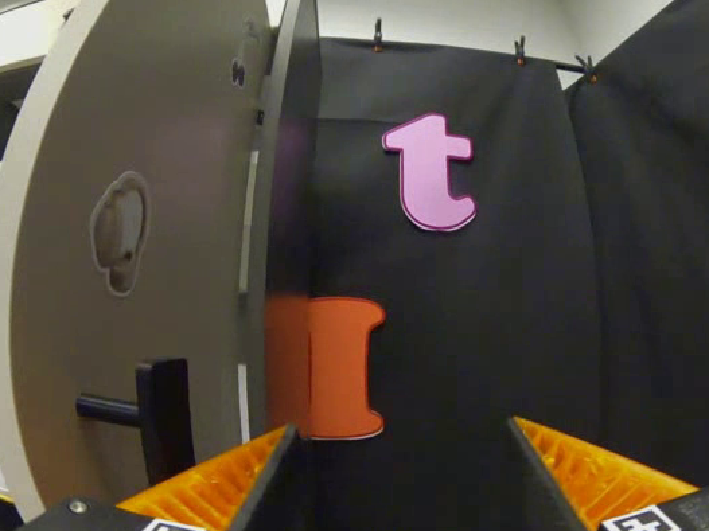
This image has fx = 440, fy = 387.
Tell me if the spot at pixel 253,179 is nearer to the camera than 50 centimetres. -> Yes
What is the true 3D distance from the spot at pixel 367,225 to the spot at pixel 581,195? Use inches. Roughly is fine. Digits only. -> 18
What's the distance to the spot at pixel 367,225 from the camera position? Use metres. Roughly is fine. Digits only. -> 0.81
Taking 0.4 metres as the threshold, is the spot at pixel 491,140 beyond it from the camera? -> Yes
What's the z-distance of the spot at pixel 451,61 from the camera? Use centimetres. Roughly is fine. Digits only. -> 90
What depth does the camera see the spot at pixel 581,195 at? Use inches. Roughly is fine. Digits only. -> 32
